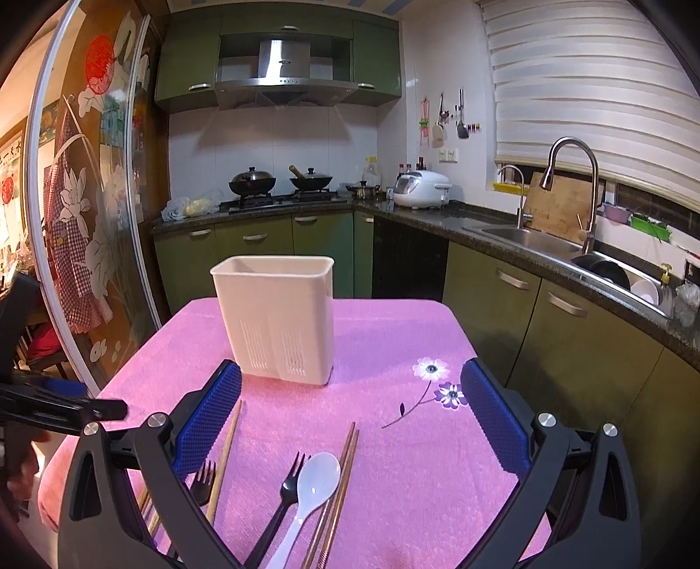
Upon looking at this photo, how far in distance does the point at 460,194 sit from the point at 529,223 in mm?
566

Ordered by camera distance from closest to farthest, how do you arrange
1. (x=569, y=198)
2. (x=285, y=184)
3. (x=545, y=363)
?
1. (x=545, y=363)
2. (x=569, y=198)
3. (x=285, y=184)

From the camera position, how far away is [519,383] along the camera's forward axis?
676mm

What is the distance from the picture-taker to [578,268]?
52.9 centimetres

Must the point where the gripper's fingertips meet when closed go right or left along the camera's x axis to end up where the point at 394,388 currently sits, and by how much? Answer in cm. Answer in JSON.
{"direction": "right", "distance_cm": 6.0}

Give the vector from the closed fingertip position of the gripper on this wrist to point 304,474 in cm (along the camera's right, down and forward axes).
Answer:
(-4.2, 13.6, 7.6)

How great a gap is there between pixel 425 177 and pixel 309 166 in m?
1.05

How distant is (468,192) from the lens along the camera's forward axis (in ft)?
4.69

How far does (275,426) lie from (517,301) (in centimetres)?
71.3

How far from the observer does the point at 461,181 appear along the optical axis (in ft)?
4.78

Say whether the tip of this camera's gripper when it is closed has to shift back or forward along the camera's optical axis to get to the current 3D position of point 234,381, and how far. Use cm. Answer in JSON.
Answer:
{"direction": "back", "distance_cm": 2.6}

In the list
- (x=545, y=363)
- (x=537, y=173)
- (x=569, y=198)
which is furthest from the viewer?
(x=537, y=173)

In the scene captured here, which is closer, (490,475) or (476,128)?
(490,475)

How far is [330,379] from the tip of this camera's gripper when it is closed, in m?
0.24

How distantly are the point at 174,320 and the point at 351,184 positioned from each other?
6.100ft

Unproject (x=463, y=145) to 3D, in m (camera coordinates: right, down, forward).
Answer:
(0.705, -0.869, 1.362)

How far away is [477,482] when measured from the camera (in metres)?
0.19

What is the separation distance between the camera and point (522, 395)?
2.178 feet

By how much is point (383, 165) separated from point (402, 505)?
7.425 feet

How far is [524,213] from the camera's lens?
3.318 ft

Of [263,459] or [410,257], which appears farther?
[410,257]

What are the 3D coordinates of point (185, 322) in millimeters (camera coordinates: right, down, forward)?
(-333, 68, 478)

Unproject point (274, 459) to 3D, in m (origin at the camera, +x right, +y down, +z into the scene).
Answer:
(-0.077, 0.177, 0.232)

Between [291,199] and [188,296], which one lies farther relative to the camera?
[291,199]

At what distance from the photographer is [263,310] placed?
0.975 feet

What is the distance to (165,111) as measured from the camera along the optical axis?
1294mm

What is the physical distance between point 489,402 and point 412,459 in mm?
202
